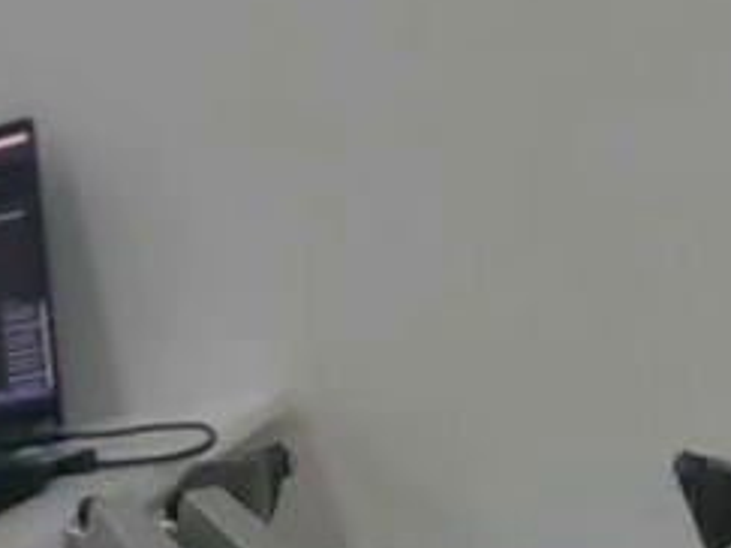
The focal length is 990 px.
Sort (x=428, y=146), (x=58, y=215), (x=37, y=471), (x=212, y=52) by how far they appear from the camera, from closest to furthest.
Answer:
(x=37, y=471)
(x=428, y=146)
(x=212, y=52)
(x=58, y=215)

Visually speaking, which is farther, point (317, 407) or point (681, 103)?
point (317, 407)

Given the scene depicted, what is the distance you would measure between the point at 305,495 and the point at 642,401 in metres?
0.284

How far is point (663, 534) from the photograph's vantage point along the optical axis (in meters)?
0.717

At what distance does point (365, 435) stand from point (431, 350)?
0.291 ft

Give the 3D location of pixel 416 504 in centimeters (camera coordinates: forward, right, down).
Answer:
(78.5, 4.2, 17.9)

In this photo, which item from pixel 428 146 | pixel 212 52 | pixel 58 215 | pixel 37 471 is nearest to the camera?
pixel 37 471

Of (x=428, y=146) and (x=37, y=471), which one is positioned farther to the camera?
(x=428, y=146)

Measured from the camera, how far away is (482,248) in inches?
29.40

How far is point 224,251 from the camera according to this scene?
82.7 cm

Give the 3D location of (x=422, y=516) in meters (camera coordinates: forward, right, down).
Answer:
(0.784, 0.046, 0.189)

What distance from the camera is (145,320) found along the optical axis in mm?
858

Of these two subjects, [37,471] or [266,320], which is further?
[266,320]

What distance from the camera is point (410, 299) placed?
0.772 meters

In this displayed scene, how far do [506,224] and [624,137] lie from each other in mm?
108

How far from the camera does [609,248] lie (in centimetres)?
71.2

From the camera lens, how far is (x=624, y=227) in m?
0.707

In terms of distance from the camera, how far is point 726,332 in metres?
0.688

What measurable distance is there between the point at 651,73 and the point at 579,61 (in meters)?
0.053

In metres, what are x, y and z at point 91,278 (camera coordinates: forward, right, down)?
(0.874, -0.233, 0.003)

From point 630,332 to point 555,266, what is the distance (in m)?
0.073

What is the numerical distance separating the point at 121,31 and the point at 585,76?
39.4 centimetres

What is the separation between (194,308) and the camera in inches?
33.09
